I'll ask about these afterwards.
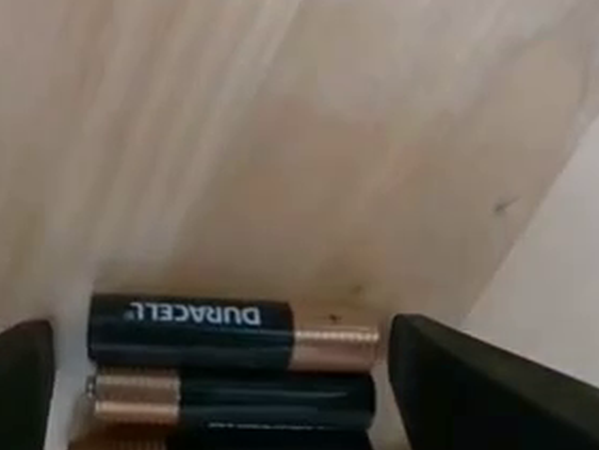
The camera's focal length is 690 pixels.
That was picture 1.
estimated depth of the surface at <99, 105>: 9.4cm
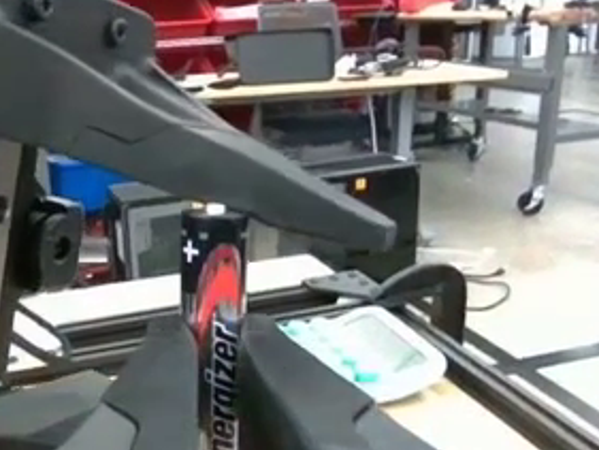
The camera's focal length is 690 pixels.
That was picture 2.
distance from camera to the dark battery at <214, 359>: 9.2cm
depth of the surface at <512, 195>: 399.6cm
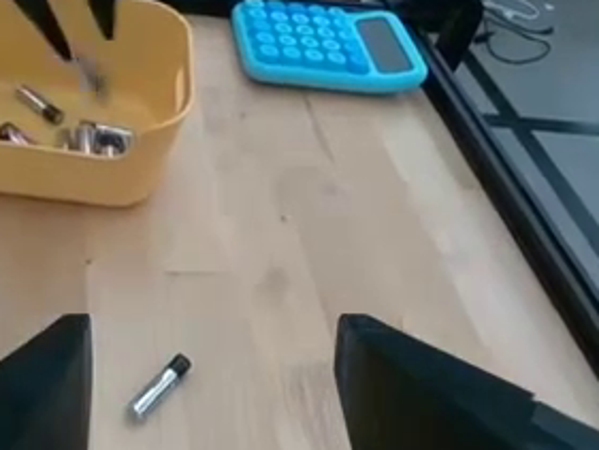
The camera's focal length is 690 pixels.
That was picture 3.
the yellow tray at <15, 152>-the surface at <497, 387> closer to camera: The surface at <497, 387>
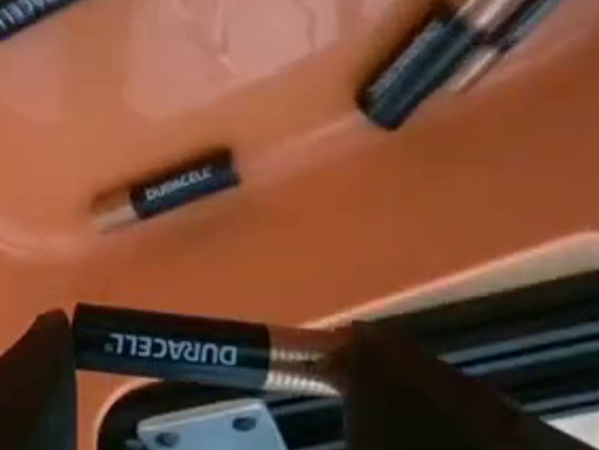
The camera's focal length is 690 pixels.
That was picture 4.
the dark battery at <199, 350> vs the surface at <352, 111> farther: The surface at <352, 111>
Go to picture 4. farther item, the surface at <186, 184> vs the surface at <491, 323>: The surface at <491, 323>
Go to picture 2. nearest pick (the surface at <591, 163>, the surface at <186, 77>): The surface at <186, 77>
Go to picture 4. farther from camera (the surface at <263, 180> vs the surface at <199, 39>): The surface at <263, 180>
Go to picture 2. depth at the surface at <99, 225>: 254.4cm
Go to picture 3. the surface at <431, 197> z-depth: 53.7cm
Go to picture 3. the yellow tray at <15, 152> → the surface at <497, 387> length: 35.4cm
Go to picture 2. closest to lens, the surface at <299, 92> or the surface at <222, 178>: The surface at <222, 178>
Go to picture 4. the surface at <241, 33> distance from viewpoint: 17.1cm
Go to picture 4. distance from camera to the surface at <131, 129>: 18.4cm
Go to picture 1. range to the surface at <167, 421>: 10.0cm
